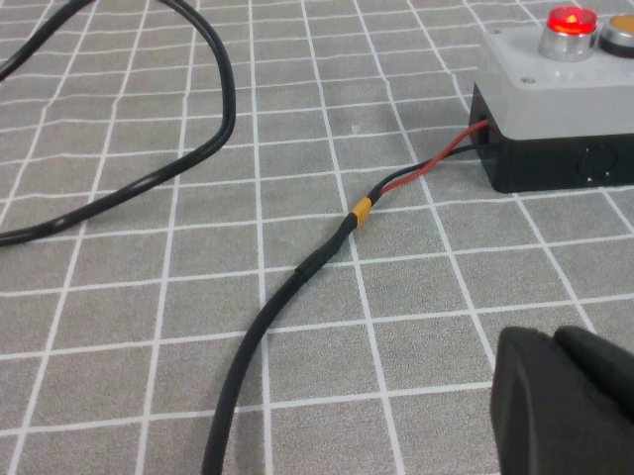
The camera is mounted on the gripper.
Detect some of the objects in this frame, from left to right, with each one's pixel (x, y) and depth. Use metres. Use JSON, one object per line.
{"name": "black cable", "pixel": [185, 162], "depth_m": 0.309}
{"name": "black cable", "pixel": [214, 454], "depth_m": 0.224}

